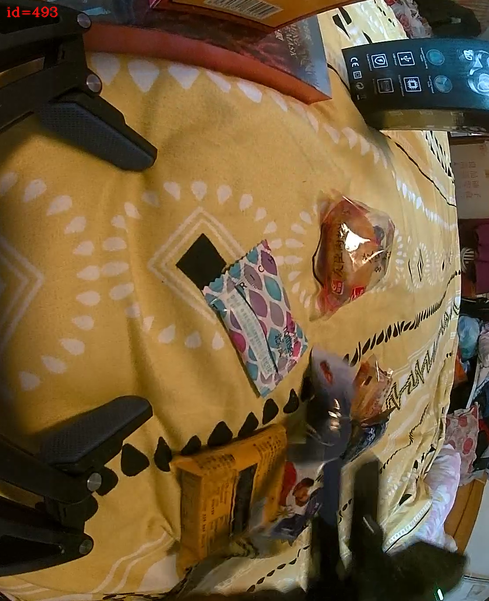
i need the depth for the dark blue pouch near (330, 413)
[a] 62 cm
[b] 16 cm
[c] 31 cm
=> [b]
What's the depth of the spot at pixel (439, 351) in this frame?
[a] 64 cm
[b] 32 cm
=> [a]
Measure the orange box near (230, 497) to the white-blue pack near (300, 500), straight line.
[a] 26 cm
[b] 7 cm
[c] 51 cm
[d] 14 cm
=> [b]
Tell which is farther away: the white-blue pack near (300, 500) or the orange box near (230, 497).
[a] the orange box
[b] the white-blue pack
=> [b]
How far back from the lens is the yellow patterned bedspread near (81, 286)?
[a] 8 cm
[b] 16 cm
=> [a]
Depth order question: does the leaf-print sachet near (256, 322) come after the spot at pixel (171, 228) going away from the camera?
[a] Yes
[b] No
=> [a]
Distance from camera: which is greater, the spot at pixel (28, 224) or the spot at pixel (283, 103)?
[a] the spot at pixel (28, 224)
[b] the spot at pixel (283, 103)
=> [b]
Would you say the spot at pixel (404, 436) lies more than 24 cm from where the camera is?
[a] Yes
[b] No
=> [a]
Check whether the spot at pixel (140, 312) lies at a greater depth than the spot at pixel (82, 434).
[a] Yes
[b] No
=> [a]
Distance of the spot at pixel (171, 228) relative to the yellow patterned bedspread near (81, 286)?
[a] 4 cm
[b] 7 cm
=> [a]
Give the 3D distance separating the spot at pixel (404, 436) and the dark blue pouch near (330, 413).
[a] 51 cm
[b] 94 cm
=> [a]
